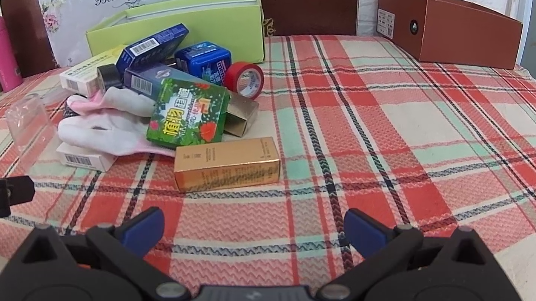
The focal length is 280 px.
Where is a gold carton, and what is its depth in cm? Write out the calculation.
Pixel: (228, 165)
Edge pixels: (173, 171), (279, 158)
Size in pixels = sqrt((279 - 173)^2 + (171 - 158)^2) = 107 px
Actual size ≈ 7.9 cm
Distance = focal length * actual size / size in pixels = 280 * 7.9 / 107 = 20.7 cm
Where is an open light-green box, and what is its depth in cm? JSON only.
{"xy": [227, 23], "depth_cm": 35.7}
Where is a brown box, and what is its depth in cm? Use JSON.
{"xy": [452, 26], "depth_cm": 34.1}
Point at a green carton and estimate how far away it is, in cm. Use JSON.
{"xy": [188, 114], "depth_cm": 23.8}
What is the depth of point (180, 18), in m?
0.351
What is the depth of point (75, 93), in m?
0.288
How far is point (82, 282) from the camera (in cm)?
5.1
